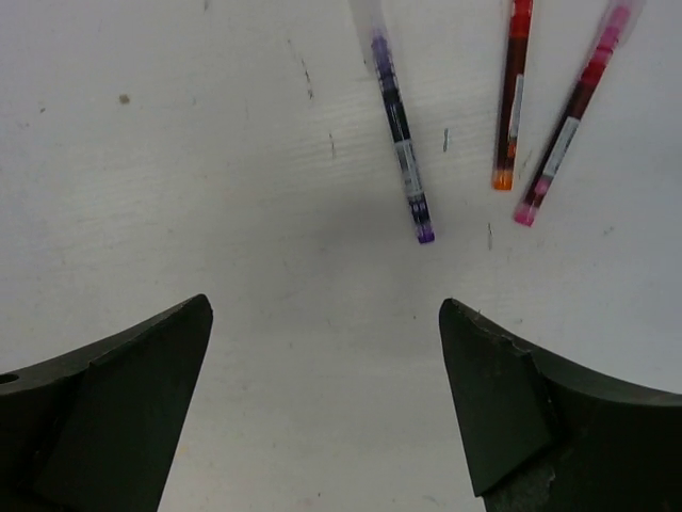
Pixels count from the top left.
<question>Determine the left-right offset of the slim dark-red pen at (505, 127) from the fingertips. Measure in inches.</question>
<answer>Right: 3.6 inches</answer>
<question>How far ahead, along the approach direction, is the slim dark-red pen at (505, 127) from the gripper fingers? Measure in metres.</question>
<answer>0.112 metres</answer>
